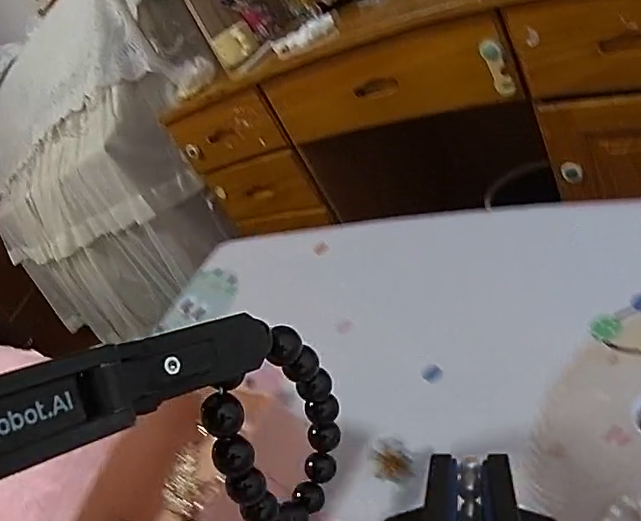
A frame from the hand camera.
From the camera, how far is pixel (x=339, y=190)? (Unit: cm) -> It's 117.1 cm away.
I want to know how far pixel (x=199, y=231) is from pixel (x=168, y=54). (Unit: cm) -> Approximately 48.2 cm.
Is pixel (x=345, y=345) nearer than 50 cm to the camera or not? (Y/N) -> Y
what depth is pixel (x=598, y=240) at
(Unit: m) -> It's about 0.300 m away.
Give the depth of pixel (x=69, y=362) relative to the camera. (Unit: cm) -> Estimated at 10.0 cm.
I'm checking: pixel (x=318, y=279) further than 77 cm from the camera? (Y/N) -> N
